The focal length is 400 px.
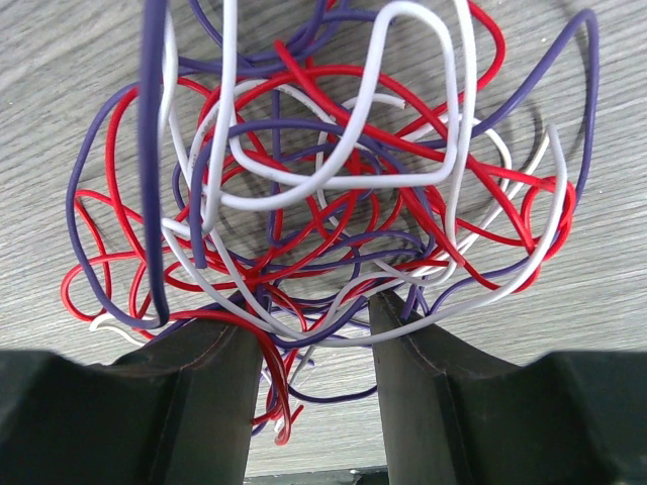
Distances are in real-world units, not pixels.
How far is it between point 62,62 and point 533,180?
12.5 centimetres

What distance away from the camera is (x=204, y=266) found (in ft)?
0.317

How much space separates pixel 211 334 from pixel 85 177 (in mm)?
73

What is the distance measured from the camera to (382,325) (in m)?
0.116

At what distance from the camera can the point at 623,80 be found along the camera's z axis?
0.096 metres

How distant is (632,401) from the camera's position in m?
0.032

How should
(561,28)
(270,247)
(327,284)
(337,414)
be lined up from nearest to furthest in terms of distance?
(561,28) < (270,247) < (327,284) < (337,414)

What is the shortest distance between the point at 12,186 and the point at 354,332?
0.135 metres

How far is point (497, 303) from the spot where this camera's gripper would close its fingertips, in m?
0.070

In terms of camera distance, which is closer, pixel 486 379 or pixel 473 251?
pixel 486 379

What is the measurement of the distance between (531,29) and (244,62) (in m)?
0.067

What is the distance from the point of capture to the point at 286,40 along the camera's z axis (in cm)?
9.4

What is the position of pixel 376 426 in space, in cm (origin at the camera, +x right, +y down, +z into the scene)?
(3.0, 10.8, 22.9)

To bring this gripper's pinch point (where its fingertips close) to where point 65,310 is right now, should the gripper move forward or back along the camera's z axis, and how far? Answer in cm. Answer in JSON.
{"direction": "forward", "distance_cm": 2.2}

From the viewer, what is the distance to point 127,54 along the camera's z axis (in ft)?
0.323

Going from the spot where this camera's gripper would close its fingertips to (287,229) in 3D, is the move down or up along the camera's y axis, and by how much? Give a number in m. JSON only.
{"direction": "up", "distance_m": 0.022}

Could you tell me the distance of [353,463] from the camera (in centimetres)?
26.9

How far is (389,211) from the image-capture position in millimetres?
127

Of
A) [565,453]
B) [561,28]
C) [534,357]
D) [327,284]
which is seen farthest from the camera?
[534,357]

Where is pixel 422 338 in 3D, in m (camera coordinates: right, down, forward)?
(0.022, 0.022, 0.091)

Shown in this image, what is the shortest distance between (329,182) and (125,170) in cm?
7.7

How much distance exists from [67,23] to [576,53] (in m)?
0.122

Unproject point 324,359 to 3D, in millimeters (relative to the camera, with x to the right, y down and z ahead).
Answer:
(0, 55, 185)

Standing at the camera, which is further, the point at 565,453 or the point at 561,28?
the point at 561,28

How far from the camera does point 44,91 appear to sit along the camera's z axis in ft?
0.348

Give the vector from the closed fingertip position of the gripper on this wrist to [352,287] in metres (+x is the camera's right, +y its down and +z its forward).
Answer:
(0.012, -0.002, -0.010)

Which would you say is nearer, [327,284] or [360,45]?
[360,45]
